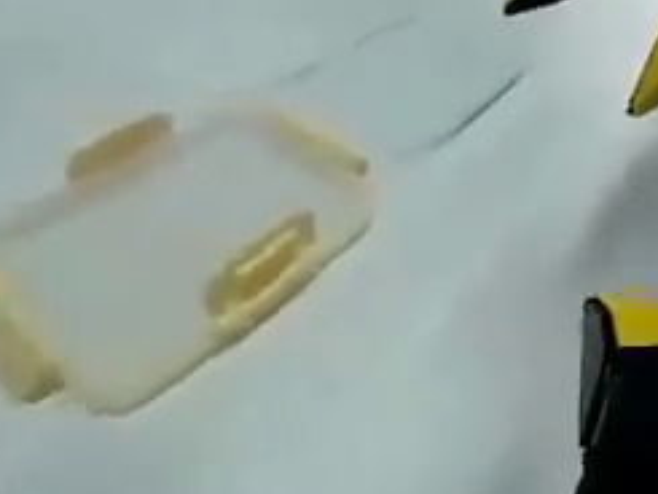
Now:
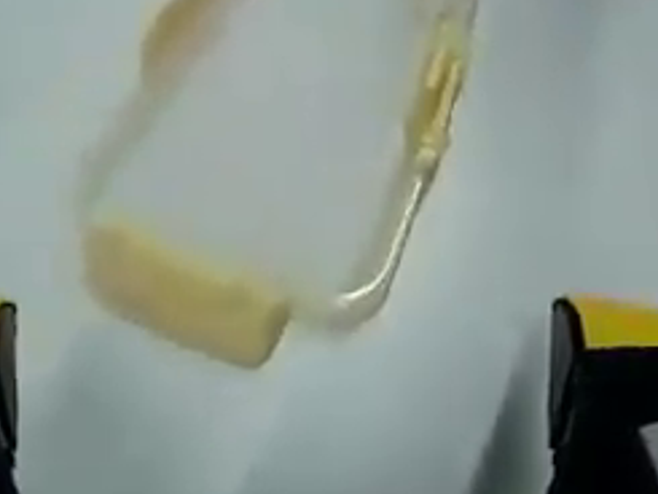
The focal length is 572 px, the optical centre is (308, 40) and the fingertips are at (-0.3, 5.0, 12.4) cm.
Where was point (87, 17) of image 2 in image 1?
[63, 123]
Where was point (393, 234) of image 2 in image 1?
[172, 371]
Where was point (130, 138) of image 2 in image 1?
[30, 227]
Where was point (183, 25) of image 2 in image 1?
[117, 157]
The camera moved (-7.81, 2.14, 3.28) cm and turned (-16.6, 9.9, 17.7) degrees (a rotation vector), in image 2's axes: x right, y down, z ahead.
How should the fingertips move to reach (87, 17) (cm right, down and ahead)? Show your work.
Match in image 1: (63, 123)
Lens distortion: noticeable, but triangulation still works here
Corrected for the turn = (63, 123) rotated by (16.6, -9.9, -17.7) degrees = (-42, 50)
Parallax in x = -42 - 87 = -129 px
Pixels from centre = -42 - 308 = -350 px
Depth = (focal length * move right - pixels from centre * move ahead) / parallax = (572 * (-7.81) - (-350) * 3.28) / (-129) = (-4467.32 - (-1148)) / (-129) = -3319.32 / (-129) = 25.7 cm
Right of the camera ≈ -10.5 cm
Down from the camera ≈ -1.1 cm
From the fingertips = (right, down, depth) - fingertips = (-10.5, -1.1, 25.7) - (-0.3, 5.0, 12.4) = (-10.2, -6.1, 13.3) cm
Is that point where the fingertips would close? no
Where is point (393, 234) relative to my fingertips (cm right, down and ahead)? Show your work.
Match in image 1: (172, 371)
Lens distortion: noticeable, but triangulation still works here
Corrected for the turn = (172, 371) rotated by (16.6, -9.9, -17.7) degrees = (164, 224)
Parallax in x = 164 - 393 = -229 px
Pixels from centre = 164 - 308 = -144 px
Depth = (focal length * move right - pixels from centre * move ahead) / parallax = (572 * (-7.81) - (-144) * 3.28) / (-229) = (-4467.32 - (-472.32)) / (-229) = -3995 / (-229) = 17.4 cm
Right of the camera ≈ 2.8 cm
Down from the camera ≈ 6.3 cm
From the fingertips = (right, down, depth) - fingertips = (2.8, 6.3, 17.4) - (-0.3, 5.0, 12.4) = (3.1, 1.3, 5.0) cm
Is that point where the fingertips would close? no
